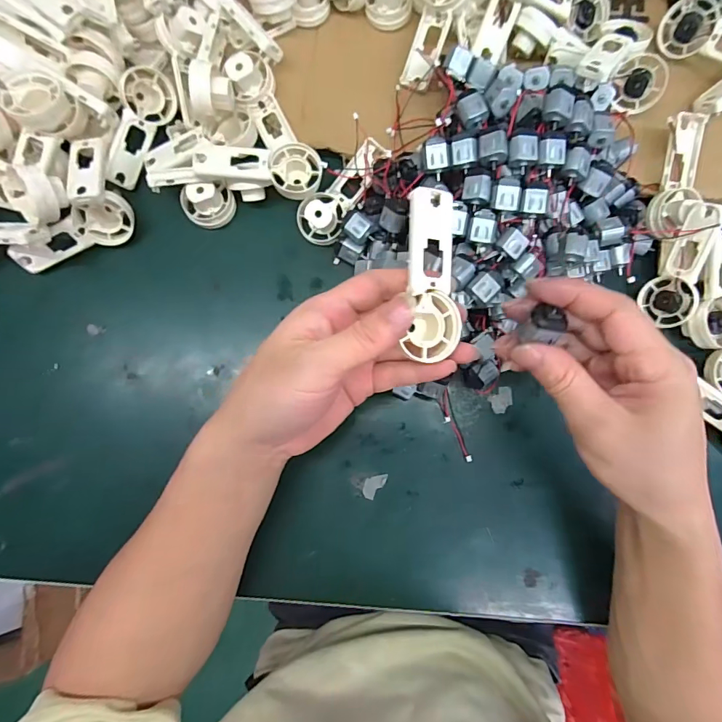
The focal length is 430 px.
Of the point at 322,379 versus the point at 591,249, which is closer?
the point at 322,379

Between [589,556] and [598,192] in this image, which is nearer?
[598,192]

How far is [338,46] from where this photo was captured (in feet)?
1.226

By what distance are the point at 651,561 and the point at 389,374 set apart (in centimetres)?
19.2

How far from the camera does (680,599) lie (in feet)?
0.788

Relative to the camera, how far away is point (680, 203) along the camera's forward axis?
1.014 ft

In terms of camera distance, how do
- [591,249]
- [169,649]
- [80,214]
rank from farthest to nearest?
[80,214] → [591,249] → [169,649]

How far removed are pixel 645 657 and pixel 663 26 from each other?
0.477 metres

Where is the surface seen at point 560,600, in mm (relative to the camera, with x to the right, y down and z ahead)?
(155, 185, 320)

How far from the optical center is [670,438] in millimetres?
200

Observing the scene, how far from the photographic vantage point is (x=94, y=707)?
0.254 metres

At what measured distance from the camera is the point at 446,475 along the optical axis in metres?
0.334

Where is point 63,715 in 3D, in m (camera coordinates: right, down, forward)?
(-0.163, 0.195, 0.247)

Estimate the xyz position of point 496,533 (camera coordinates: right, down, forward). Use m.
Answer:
(0.107, 0.135, 0.327)

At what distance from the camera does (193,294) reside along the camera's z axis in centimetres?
35.7

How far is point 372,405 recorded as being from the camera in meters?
0.343

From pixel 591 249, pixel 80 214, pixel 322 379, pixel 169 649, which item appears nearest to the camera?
pixel 322 379

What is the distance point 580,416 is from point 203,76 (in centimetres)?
33.9

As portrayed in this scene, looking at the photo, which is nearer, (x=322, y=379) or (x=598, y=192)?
(x=322, y=379)

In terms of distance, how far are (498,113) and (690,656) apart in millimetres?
373

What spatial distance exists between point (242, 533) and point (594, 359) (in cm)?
24.0

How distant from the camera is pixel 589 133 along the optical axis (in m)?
0.291

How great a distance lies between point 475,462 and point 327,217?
22.6 centimetres
